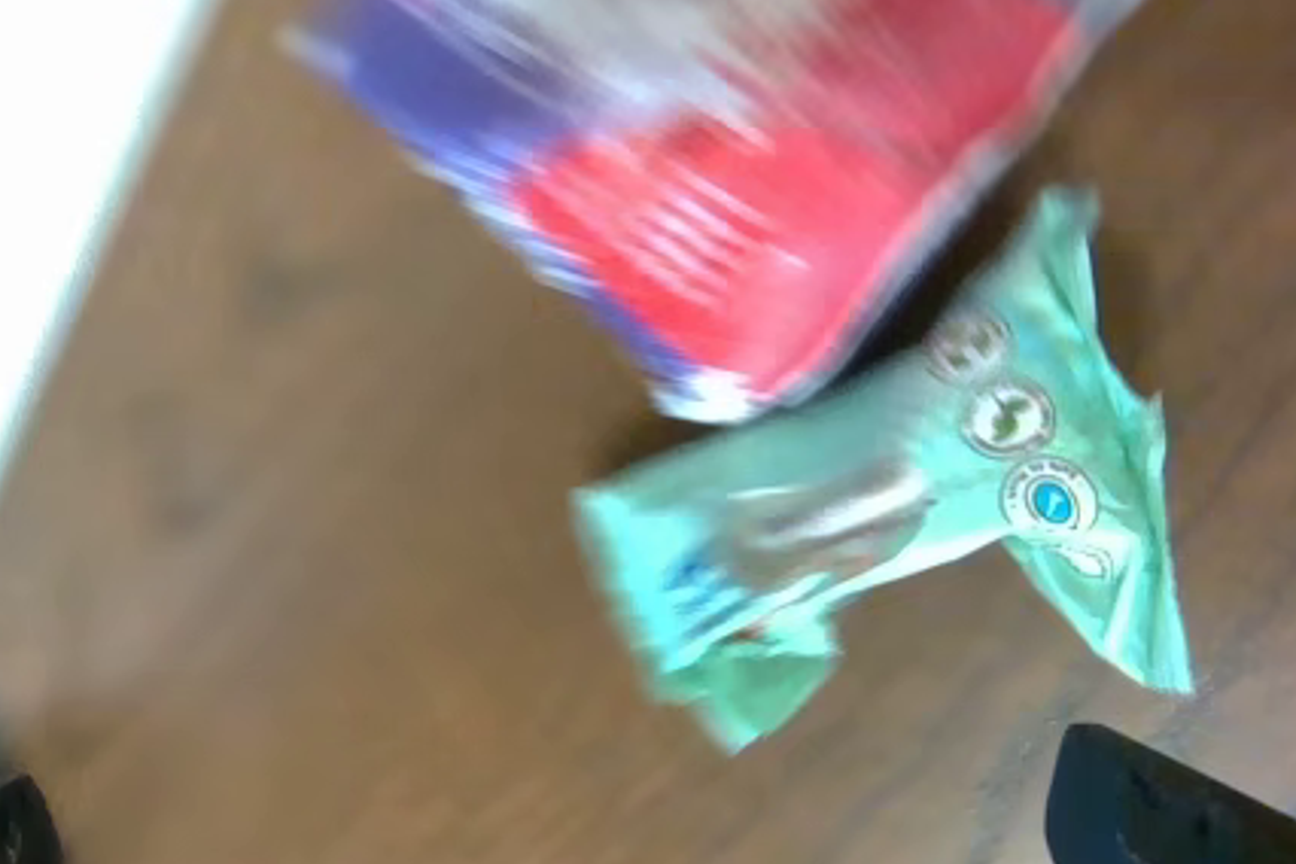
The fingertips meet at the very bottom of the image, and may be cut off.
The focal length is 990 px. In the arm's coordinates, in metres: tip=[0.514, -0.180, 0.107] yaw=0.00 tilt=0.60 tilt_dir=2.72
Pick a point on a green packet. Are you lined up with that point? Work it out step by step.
Green packet: at (990, 445)
Where the gripper would land, going straight down: (849, 553)
Offset right in the picture ≈ 0.026 m
Offset up in the picture ≈ 0.026 m
Picture right, in the arm's axes = (cos(yaw), sin(yaw)) = (cos(0.00), sin(0.00)) = (1.000, 0.000)
Picture up, in the arm's axes = (-sin(yaw), cos(yaw)) = (0.000, 1.000)
Move = offset right × picture right + offset up × picture up = 0.026 × (1.000, 0.000) + 0.026 × (0.000, 1.000) = (0.026, 0.026) m
Goal = tip + move = (0.514, -0.180) + (0.026, 0.026) = (0.540, -0.154) m
Distance to move = √(0.026² + 0.026²) = 0.037 m
Lined up (within 0.02 m)? 0.037 ≥ 0.02, so no
